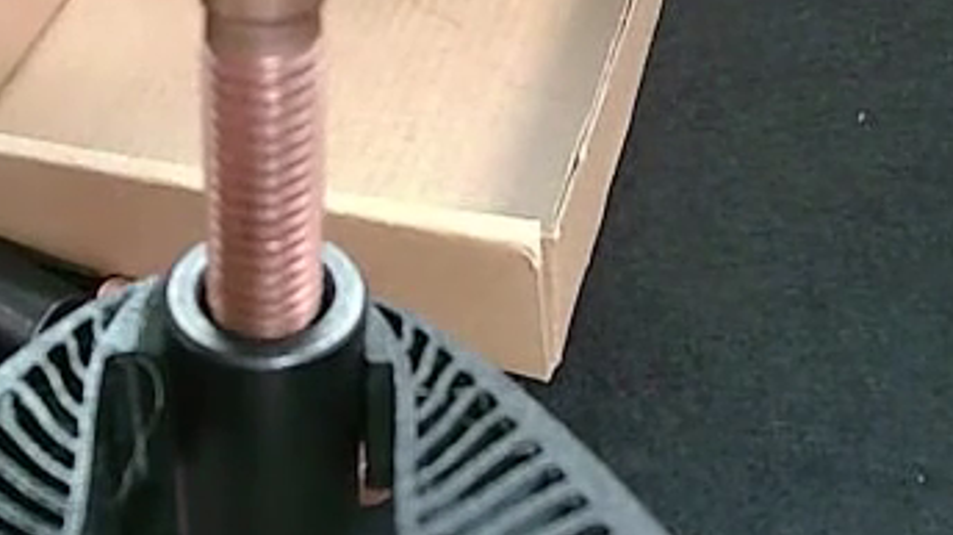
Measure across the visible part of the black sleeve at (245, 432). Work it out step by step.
Actual size ≈ 1.8 cm
Opposite edges: (173, 432), (364, 432)
Size in the image = 364 − 173 = 191 px
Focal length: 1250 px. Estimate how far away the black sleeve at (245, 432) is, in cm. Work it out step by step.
Distance from the camera = focal length × actual size / size in the image = 1250 × 1.8 / 191 = 11.8 cm
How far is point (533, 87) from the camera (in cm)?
29.0
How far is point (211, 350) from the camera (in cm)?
11.0
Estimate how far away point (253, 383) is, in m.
0.110
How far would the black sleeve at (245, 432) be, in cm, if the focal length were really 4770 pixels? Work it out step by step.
Distance from the camera = focal length × actual size / size in the image = 4770 × 1.8 / 191 = 45.0 cm
